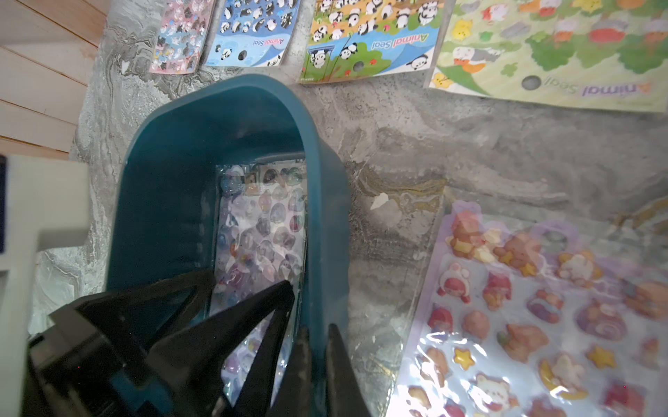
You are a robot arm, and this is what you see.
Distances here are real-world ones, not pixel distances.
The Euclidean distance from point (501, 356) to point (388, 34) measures nineteen centimetres.
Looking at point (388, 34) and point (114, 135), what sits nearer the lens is point (388, 34).
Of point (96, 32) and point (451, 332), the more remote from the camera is point (96, 32).
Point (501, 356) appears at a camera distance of twelve centimetres.
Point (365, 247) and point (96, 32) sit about fifty-nine centimetres from each other.
